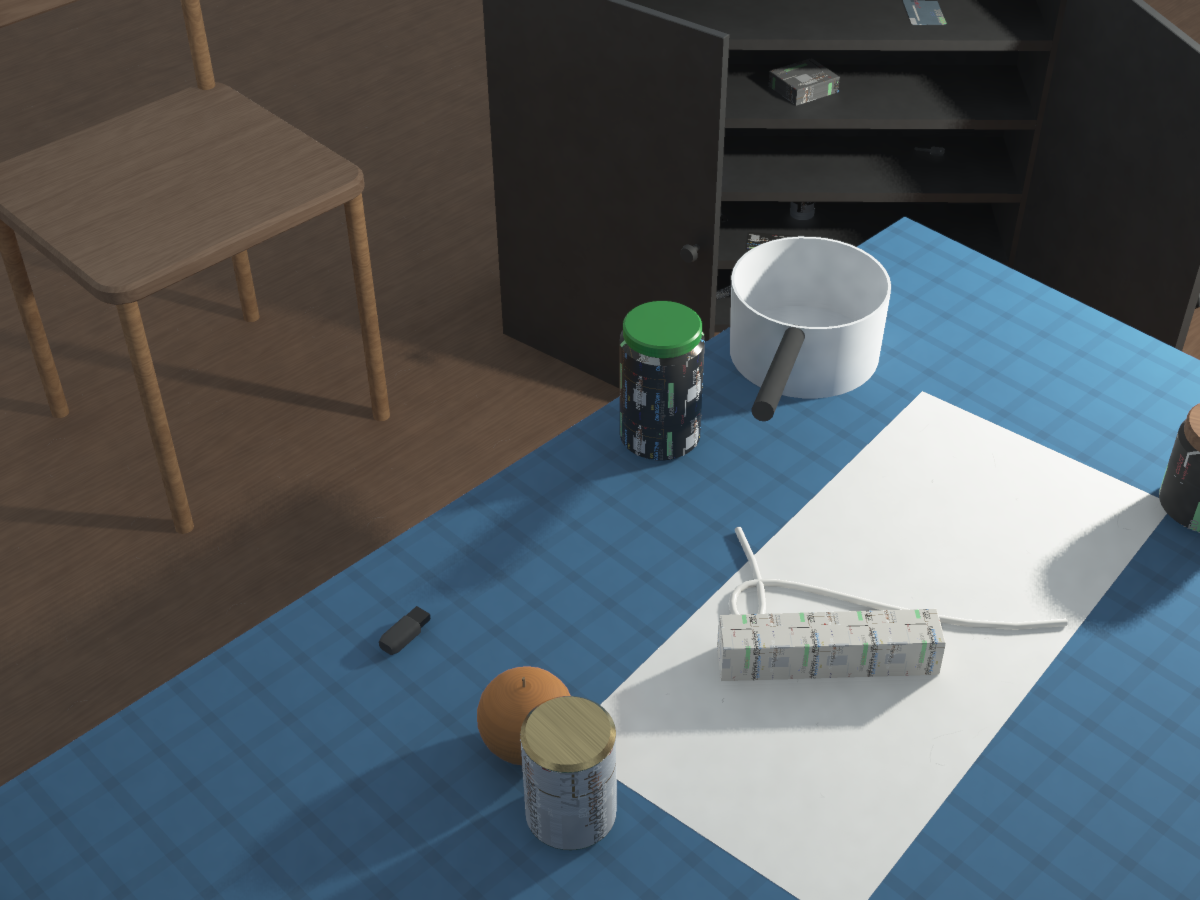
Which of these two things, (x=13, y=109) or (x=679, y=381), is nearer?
(x=679, y=381)

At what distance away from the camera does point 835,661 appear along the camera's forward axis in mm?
1364

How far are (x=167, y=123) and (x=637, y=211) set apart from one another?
2.419ft

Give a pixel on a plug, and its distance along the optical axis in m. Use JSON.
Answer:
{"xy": [404, 631], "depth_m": 1.406}

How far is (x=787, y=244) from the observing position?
1.733 m

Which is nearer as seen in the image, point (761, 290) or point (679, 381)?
point (679, 381)

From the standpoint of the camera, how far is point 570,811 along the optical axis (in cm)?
121.0

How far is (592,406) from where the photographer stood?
260.0cm

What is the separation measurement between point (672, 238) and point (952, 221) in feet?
2.088

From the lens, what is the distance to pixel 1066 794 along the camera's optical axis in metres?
1.285

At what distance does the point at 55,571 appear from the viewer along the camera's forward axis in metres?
2.323

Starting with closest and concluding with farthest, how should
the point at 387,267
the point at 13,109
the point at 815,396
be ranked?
1. the point at 815,396
2. the point at 387,267
3. the point at 13,109

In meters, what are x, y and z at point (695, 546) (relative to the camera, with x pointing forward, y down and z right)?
(1.505, 0.093, 0.092)

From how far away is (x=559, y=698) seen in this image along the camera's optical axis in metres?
1.225

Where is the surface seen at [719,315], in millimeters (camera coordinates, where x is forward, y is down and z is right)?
(2758, -238, 212)

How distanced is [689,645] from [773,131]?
1483 mm

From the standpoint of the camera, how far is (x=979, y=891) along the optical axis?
121.8 centimetres

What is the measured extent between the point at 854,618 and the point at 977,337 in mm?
504
